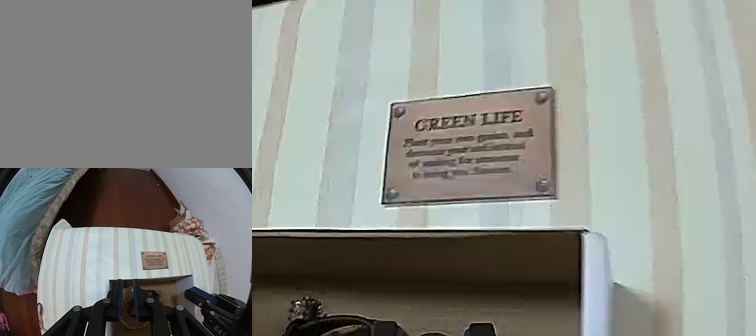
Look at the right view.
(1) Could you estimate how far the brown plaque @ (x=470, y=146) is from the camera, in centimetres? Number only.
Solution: 23.9
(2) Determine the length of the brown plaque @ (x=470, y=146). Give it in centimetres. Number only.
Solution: 7.4
